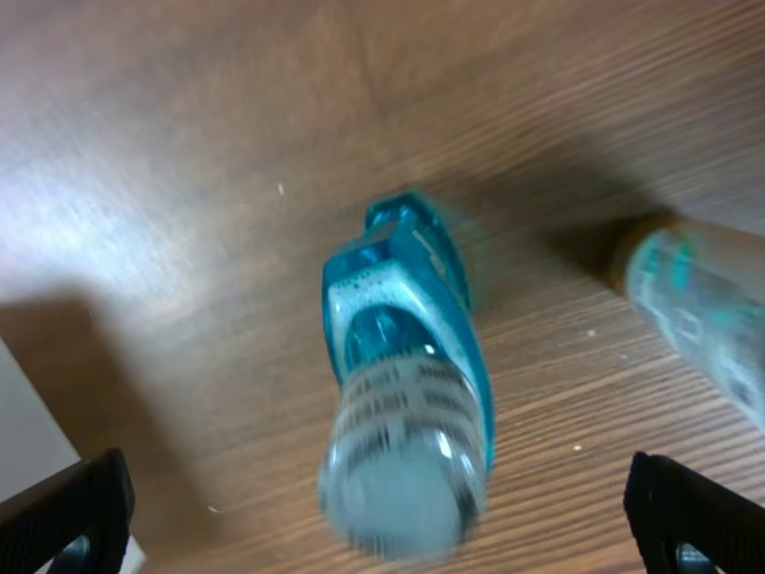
- The gripper should point straight at the blue bottle. How far must it move in each in-plane direction?
- Right: 0.1 inches and up: 0.2 inches.
- In this picture, how far from the camera is the blue bottle?
- Around 3.6 inches.
